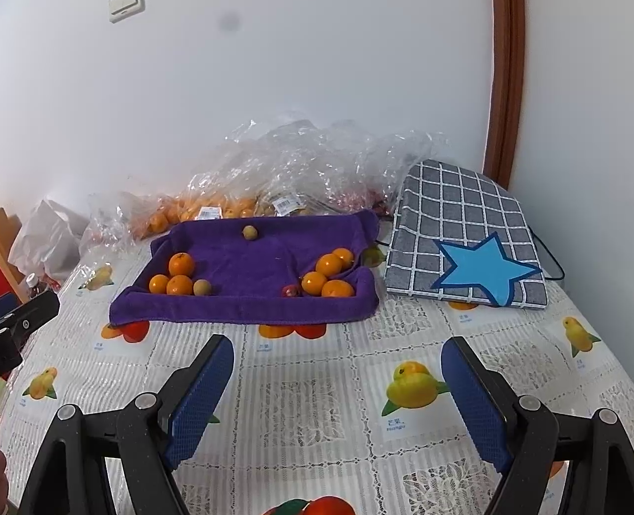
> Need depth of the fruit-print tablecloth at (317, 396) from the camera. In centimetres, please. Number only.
28.6
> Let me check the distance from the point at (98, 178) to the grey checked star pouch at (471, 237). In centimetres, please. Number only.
85.0
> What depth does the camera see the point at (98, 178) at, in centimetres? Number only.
62.3
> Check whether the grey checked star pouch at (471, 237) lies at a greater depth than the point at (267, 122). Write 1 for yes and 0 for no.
0
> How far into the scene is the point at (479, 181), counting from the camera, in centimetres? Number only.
52.5
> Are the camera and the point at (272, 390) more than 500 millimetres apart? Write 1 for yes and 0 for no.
0
